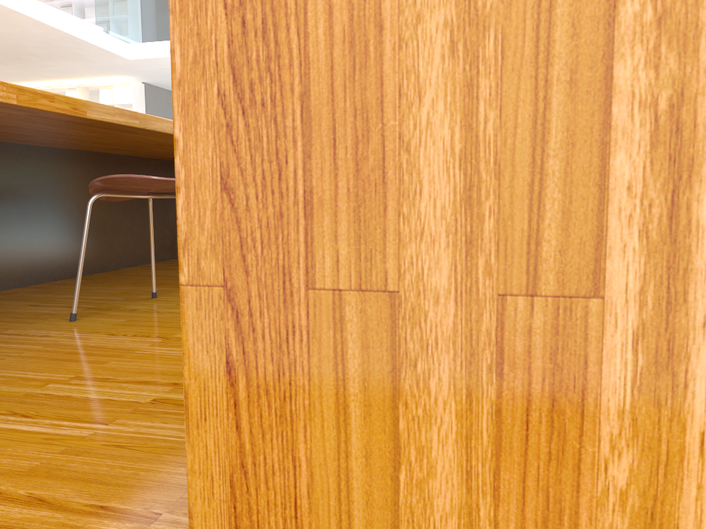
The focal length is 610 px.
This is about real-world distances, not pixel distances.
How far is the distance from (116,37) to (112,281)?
756cm

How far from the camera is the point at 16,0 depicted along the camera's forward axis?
6924 mm

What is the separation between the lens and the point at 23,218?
239cm

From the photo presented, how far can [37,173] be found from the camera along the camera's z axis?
2.46m

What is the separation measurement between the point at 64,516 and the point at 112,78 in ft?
35.0

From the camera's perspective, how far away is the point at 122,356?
132cm

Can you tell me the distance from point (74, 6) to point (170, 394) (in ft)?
36.6

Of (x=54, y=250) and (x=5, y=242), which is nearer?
(x=5, y=242)

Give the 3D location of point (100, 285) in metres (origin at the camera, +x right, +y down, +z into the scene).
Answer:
(-1.00, 0.08, 2.42)

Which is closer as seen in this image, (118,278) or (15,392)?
(15,392)

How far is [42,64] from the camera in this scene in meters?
9.01

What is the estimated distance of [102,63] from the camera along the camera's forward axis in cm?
893

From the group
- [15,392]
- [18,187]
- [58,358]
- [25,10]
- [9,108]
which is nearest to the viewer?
[15,392]

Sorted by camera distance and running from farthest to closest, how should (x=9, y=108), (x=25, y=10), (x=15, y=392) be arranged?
(x=25, y=10)
(x=9, y=108)
(x=15, y=392)

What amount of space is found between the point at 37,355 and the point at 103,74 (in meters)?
9.61

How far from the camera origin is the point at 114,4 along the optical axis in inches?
347

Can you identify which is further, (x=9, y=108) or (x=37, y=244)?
(x=37, y=244)

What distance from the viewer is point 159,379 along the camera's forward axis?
1.15 metres

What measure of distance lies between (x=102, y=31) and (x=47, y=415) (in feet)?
30.2

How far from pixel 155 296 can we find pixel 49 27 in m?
6.86

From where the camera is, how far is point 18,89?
143 cm

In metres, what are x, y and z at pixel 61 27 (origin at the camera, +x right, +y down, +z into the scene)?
(-3.60, -2.93, 7.56)

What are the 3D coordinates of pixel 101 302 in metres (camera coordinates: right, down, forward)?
(-0.83, 0.12, 2.03)
